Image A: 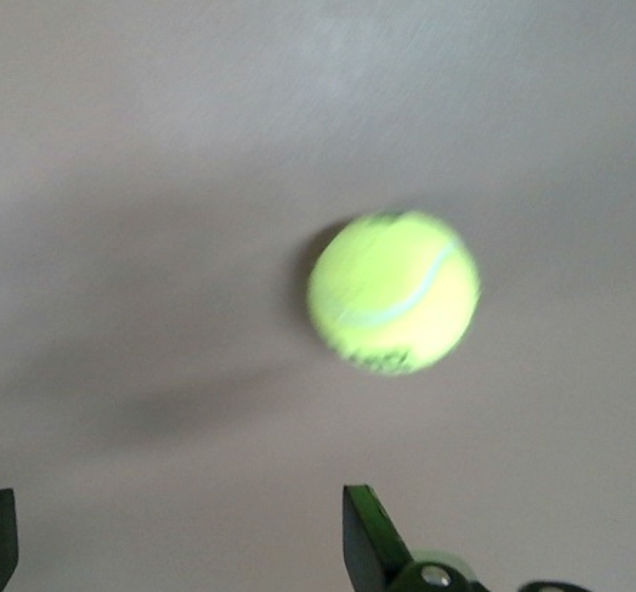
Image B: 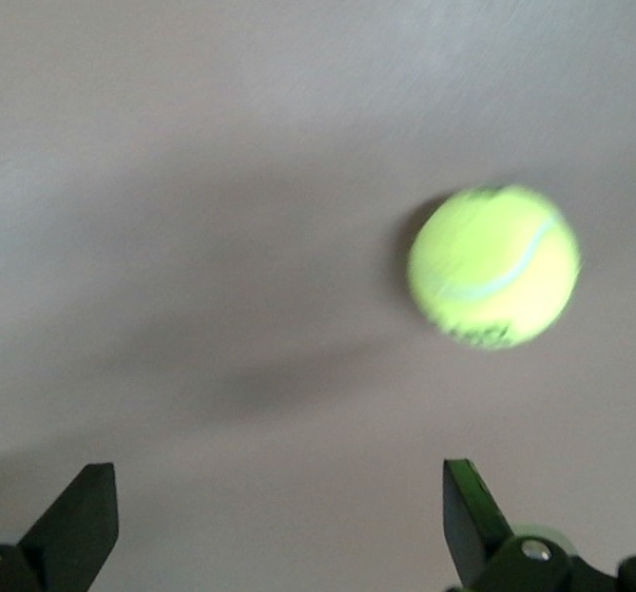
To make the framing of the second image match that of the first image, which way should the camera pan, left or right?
right
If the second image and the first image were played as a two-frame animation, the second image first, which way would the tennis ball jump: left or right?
left
